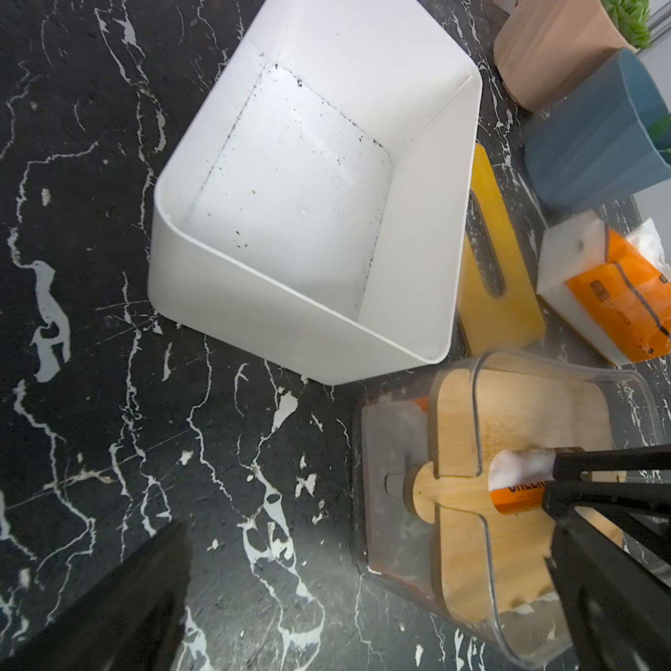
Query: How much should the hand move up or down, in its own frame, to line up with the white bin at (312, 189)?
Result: In the end effector's frame, the vertical correction needed to align with the white bin at (312, 189) is 0.050 m up.
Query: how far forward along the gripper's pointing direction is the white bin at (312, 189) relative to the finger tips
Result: Ignoring sideways offset, the white bin at (312, 189) is ahead of the fingertips along the approach axis by 0.215 m.
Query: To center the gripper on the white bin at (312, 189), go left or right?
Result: To line up with the white bin at (312, 189), the gripper must shift left.
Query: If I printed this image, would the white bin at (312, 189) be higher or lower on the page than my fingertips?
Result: The white bin at (312, 189) is higher in the image.
